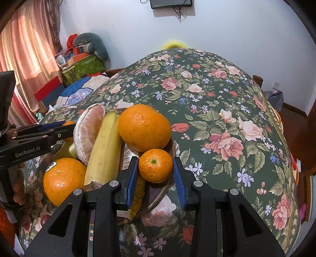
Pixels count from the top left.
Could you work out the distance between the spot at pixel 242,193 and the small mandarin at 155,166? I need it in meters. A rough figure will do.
Estimated: 0.12 m.
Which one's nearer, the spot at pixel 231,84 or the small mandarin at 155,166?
The small mandarin at 155,166, I think.
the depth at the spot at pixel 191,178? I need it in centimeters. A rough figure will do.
The depth is 8 cm.
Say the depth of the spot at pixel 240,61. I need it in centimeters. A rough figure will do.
Around 88 cm.
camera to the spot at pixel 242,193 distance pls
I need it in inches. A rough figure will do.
Close to 4 in.
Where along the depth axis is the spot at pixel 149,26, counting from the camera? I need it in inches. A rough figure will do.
The spot at pixel 149,26 sits about 37 in away.
